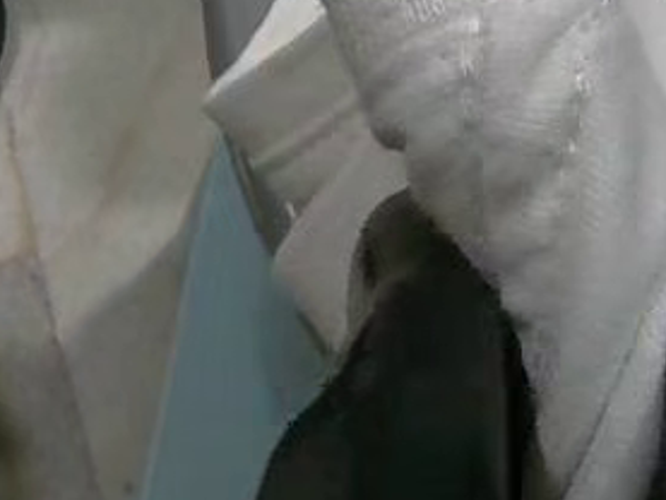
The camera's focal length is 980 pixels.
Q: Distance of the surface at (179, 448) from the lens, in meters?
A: I'd say 0.464 m.
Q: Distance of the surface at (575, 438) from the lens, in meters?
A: I'd say 0.063 m.
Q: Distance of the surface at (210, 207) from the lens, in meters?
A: I'd say 0.498 m.
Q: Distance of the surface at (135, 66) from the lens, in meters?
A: I'd say 0.838 m.
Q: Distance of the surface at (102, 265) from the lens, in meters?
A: I'd say 0.780 m.
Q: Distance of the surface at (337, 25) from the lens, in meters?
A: I'd say 0.072 m.
